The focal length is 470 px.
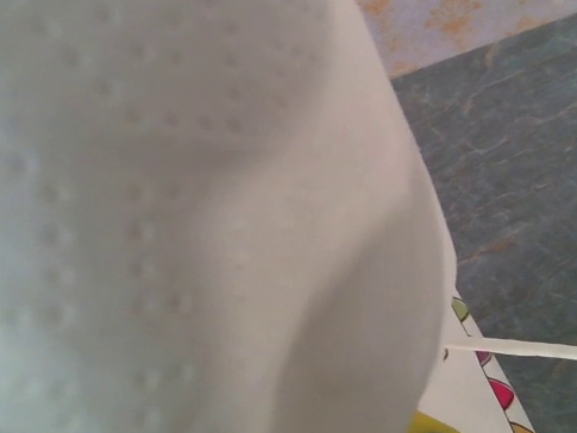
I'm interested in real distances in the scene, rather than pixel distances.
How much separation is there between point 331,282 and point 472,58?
527 millimetres

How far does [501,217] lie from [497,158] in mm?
64

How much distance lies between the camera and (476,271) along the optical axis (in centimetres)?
39.5

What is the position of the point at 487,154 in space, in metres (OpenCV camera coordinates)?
(0.190, -0.060, 0.449)

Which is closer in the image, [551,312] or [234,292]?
[234,292]

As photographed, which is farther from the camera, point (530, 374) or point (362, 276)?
point (530, 374)

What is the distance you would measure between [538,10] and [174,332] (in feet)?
1.918

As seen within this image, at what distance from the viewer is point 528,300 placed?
365mm

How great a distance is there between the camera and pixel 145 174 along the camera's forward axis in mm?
56

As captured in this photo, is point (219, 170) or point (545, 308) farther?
point (545, 308)

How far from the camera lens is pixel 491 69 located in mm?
501

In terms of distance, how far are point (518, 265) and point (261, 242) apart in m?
0.372

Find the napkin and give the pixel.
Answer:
(129, 167)

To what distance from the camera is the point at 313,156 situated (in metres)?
0.068

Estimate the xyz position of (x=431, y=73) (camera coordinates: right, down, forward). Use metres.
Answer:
(0.165, -0.167, 0.540)

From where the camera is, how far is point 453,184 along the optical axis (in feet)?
1.473

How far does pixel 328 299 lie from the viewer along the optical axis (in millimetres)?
70

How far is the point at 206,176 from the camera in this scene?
0.196 feet
